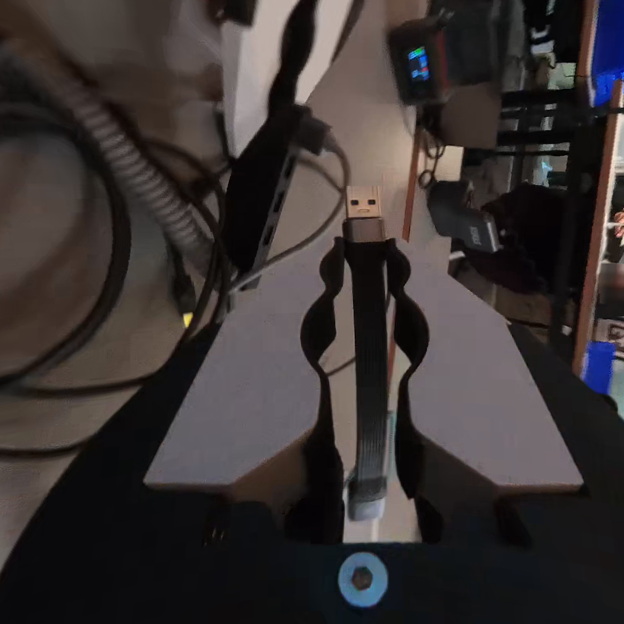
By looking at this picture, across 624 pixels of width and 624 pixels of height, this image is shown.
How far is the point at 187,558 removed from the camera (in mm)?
57

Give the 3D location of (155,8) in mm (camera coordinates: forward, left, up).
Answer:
(229, 81, 161)

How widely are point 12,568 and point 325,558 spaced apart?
0.041 m

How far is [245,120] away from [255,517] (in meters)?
0.193

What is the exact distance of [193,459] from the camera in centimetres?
7.3

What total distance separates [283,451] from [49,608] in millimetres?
32

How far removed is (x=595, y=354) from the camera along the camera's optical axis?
1.689m

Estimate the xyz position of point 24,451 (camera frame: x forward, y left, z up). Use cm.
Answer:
(22.2, 12.8, -6.2)

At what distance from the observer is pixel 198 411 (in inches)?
3.17

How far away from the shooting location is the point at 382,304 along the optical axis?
142 millimetres

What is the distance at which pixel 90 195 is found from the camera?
22.4cm

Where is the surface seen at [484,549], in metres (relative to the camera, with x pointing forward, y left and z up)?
(0.053, -0.022, -0.029)

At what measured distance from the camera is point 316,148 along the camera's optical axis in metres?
0.205

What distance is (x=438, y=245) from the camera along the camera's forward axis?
60.4 centimetres

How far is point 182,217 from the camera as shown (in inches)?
8.99
